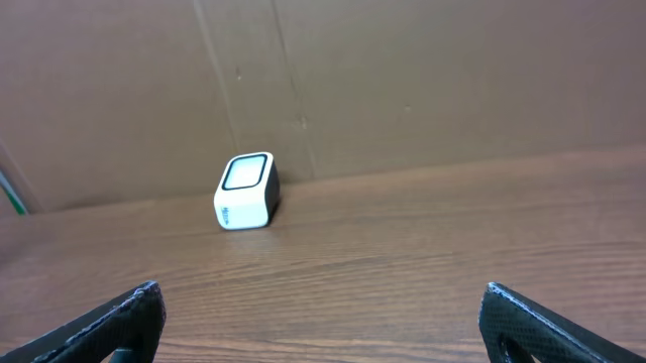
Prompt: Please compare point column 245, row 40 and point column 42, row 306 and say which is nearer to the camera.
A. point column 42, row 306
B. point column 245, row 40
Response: A

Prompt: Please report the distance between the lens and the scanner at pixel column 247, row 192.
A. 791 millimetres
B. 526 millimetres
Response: B

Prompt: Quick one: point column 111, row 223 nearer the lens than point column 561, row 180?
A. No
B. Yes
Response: A

